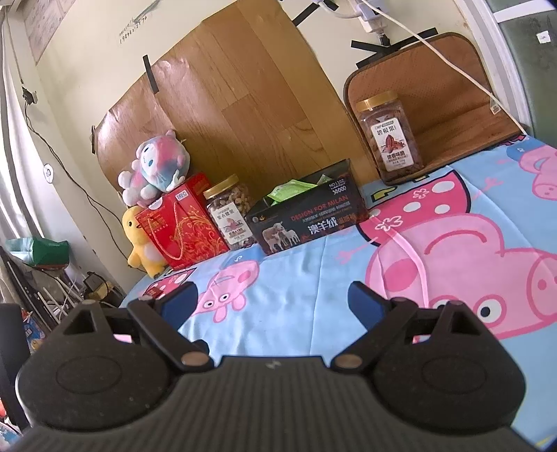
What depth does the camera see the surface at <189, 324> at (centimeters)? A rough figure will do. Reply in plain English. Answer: The range from the camera to the surface at <189, 324> is 39 cm.
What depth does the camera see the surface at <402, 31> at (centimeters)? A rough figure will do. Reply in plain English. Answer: The range from the camera to the surface at <402, 31> is 40 cm.
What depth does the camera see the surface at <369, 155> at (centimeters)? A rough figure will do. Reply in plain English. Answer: The range from the camera to the surface at <369, 155> is 56 cm.
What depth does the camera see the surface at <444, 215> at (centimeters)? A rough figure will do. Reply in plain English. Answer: The range from the camera to the surface at <444, 215> is 29 cm.
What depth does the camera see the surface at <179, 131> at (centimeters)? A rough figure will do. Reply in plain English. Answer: The range from the camera to the surface at <179, 131> is 65 cm.
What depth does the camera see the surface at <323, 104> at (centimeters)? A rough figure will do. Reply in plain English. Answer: The range from the camera to the surface at <323, 104> is 54 cm.
